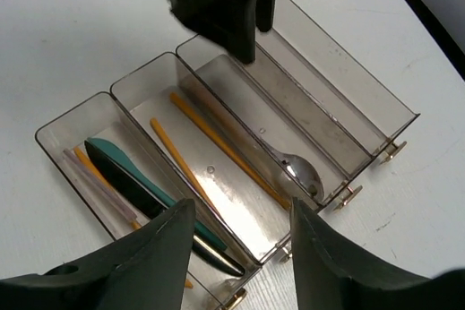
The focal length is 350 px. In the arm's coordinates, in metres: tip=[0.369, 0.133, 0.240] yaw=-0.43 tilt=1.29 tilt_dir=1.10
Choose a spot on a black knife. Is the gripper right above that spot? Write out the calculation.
Black knife: pixel (137, 195)
Spot straight below the gripper: (213, 270)
Gap right in the picture ≈ -0.082 m
Gap up in the picture ≈ 0.071 m
Picture right, in the arm's axes = (cos(yaw), sin(yaw)) = (cos(-0.43), sin(-0.43)) = (0.909, -0.417)
Picture up, in the arm's axes = (-sin(yaw), cos(yaw)) = (0.417, 0.909)
Move = gap right × picture right + gap up × picture up = -0.082 × (0.909, -0.417) + 0.071 × (0.417, 0.909) = (-0.045, 0.099) m
Target = tip + move = (0.369, 0.133) + (-0.045, 0.099) = (0.324, 0.232) m
Length of the move = √((-0.045)² + 0.099²) = 0.109 m
Lined up (within 0.02 m)? 0.109 ≥ 0.02, so no
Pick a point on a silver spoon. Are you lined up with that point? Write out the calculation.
Silver spoon: pixel (295, 164)
Spot straight below the gripper: (213, 270)
Gap right in the picture ≈ 0.086 m
Gap up in the picture ≈ 0.119 m
Picture right, in the arm's axes = (cos(yaw), sin(yaw)) = (cos(-0.43), sin(-0.43)) = (0.909, -0.417)
Picture up, in the arm's axes = (-sin(yaw), cos(yaw)) = (0.417, 0.909)
Move = gap right × picture right + gap up × picture up = 0.086 × (0.909, -0.417) + 0.119 × (0.417, 0.909) = (0.128, 0.072) m
Target = tip + move = (0.369, 0.133) + (0.128, 0.072) = (0.497, 0.205) m
Length of the move = √(0.128² + 0.072²) = 0.147 m
Lined up (within 0.02 m)? 0.147 ≥ 0.02, so no
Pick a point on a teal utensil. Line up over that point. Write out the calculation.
Teal utensil: pixel (104, 145)
Spot straight below the gripper: (213, 270)
Gap right in the picture ≈ -0.123 m
Gap up in the picture ≈ 0.125 m
Picture right, in the arm's axes = (cos(yaw), sin(yaw)) = (cos(-0.43), sin(-0.43)) = (0.909, -0.417)
Picture up, in the arm's axes = (-sin(yaw), cos(yaw)) = (0.417, 0.909)
Move = gap right × picture right + gap up × picture up = -0.123 × (0.909, -0.417) + 0.125 × (0.417, 0.909) = (-0.060, 0.165) m
Target = tip + move = (0.369, 0.133) + (-0.060, 0.165) = (0.309, 0.298) m
Length of the move = √((-0.060)² + 0.165²) = 0.176 m
Lined up already (within 0.02 m)? 0.176 ≥ 0.02, so no
